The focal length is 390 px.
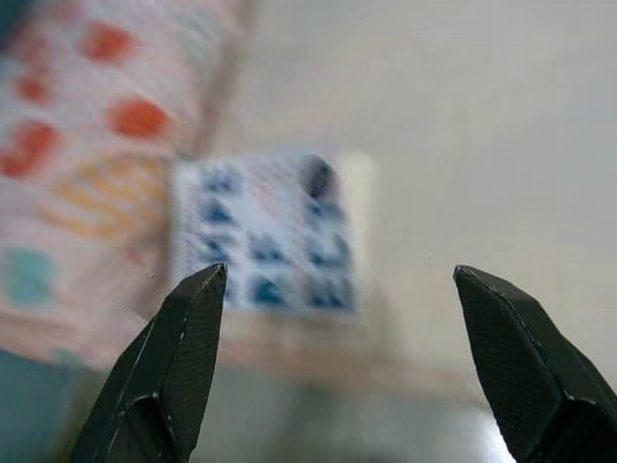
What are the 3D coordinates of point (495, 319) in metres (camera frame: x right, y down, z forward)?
(0.043, 0.021, 0.089)

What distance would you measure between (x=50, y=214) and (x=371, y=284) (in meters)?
0.302

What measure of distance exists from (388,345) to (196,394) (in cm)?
24.5

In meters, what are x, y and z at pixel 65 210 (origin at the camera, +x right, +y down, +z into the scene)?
(-0.228, -0.016, 0.364)

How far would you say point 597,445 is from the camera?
67 millimetres

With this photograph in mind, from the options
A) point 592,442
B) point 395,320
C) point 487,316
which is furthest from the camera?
point 395,320

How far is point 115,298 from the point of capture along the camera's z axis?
343 mm

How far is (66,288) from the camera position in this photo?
1.106ft

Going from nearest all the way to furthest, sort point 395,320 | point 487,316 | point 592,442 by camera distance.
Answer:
point 592,442 < point 487,316 < point 395,320

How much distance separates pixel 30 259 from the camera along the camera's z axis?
0.348 meters

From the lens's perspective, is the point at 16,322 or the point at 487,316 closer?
the point at 487,316

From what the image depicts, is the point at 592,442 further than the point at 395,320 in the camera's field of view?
No

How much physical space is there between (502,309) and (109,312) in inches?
13.26

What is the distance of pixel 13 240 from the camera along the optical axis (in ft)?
1.181

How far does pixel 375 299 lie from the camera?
32.1 centimetres

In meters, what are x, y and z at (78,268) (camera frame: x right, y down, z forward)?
(-0.203, 0.036, 0.344)

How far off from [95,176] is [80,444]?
14.57 inches

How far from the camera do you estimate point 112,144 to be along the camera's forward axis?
0.395m

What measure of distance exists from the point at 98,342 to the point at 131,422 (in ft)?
1.015

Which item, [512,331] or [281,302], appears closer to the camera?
[512,331]

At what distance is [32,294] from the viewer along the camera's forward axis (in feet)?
1.102

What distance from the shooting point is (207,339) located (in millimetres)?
89
